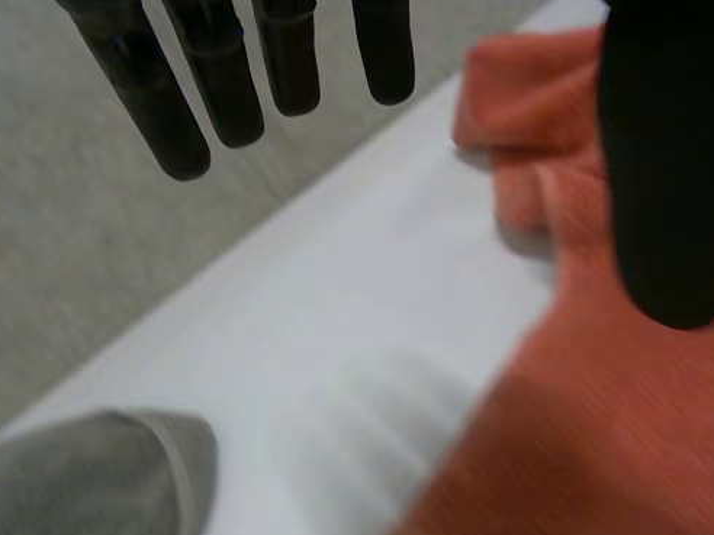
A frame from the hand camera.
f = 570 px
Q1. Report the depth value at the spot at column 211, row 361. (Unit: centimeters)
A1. 48.9 centimeters

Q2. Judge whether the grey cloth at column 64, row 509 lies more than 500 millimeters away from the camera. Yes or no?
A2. No

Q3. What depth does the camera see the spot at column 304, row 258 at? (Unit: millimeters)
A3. 559 millimeters

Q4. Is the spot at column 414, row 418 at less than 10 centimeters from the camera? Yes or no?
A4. No

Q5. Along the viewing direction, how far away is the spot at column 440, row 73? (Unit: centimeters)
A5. 83.9 centimeters

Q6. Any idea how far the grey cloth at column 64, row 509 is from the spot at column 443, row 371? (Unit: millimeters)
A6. 260 millimeters

